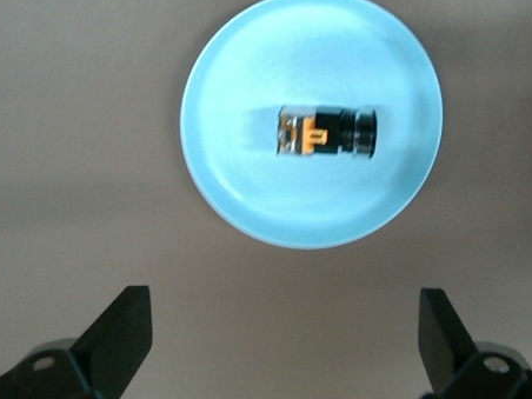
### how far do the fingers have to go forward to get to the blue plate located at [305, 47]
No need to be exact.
Close to 7 in.

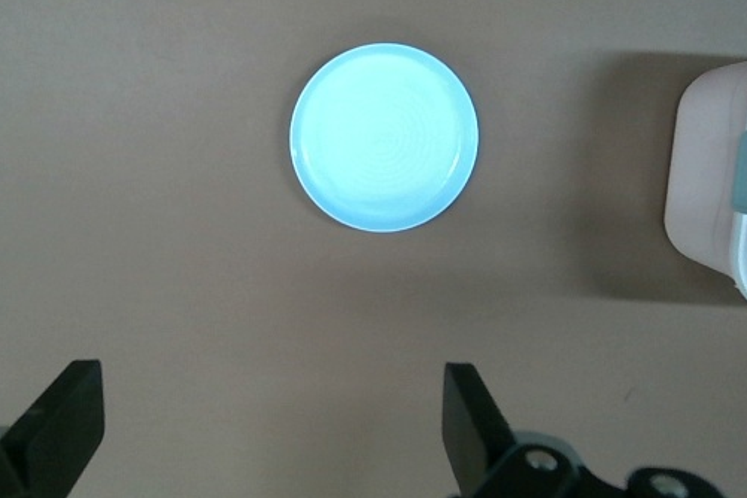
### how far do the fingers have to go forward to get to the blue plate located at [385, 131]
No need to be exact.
Close to 17 in.

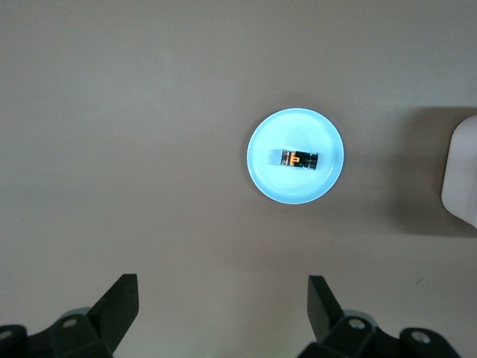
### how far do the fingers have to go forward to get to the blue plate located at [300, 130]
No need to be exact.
Close to 16 in.

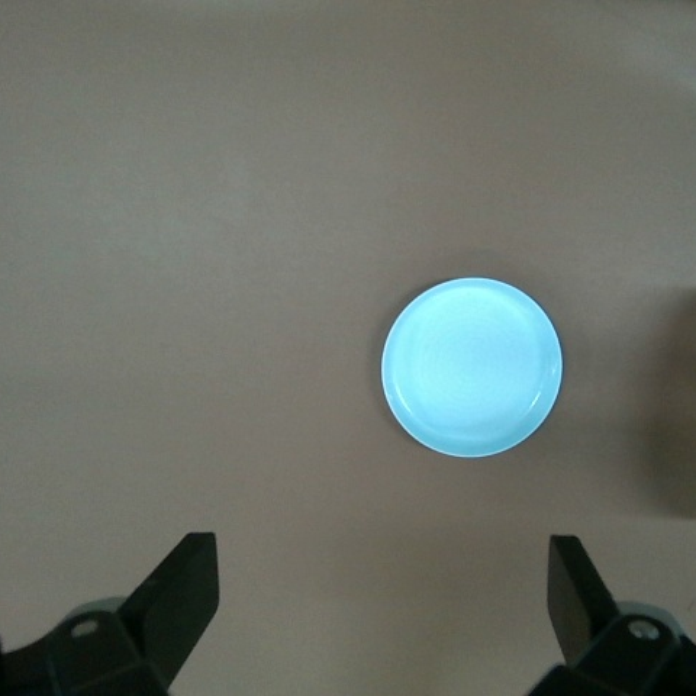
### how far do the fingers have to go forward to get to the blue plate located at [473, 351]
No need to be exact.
Close to 17 in.

